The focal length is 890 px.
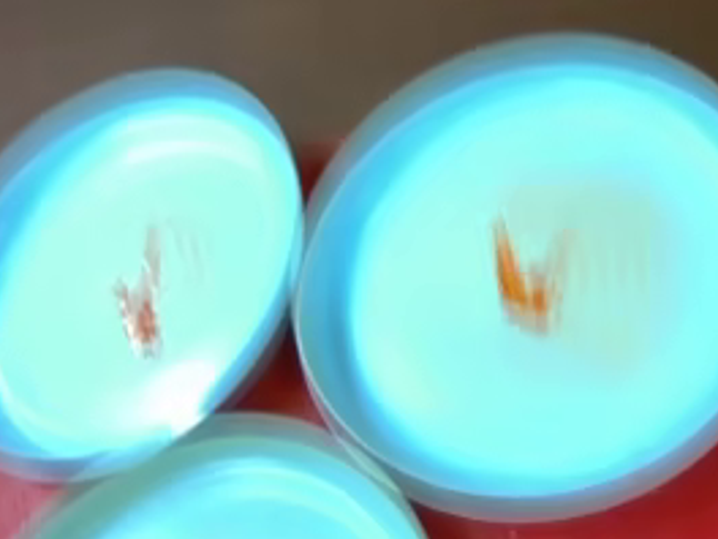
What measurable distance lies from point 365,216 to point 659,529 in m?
0.167

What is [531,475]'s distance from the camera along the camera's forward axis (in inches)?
11.54

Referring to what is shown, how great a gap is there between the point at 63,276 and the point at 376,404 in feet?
0.594

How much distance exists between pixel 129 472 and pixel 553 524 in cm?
16.0

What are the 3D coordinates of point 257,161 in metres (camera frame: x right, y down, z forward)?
(-0.044, -0.047, 0.400)

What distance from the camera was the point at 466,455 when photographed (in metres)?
0.306

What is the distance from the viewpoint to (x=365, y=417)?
0.320 meters

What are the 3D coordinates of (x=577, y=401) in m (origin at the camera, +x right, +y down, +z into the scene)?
(0.077, 0.046, 0.302)

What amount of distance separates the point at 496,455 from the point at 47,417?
198 millimetres

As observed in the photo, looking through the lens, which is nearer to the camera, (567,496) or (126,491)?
(567,496)

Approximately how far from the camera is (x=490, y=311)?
1.088ft

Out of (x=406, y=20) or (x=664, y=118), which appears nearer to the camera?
(x=664, y=118)

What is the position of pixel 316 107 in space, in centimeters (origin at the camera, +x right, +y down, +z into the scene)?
(-1.9, -8.0, 44.6)

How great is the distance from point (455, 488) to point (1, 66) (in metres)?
0.420

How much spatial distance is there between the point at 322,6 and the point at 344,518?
0.959 ft

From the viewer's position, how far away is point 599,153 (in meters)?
0.343

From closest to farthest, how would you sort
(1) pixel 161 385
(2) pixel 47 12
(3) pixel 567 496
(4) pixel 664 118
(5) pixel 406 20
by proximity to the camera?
(3) pixel 567 496 < (4) pixel 664 118 < (1) pixel 161 385 < (5) pixel 406 20 < (2) pixel 47 12

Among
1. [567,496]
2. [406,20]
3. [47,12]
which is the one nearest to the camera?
[567,496]

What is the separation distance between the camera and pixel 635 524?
0.278 meters

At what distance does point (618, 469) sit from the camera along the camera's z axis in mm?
278

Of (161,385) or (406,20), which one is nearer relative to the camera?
(161,385)

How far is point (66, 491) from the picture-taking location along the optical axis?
369mm

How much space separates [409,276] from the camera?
1.153 feet
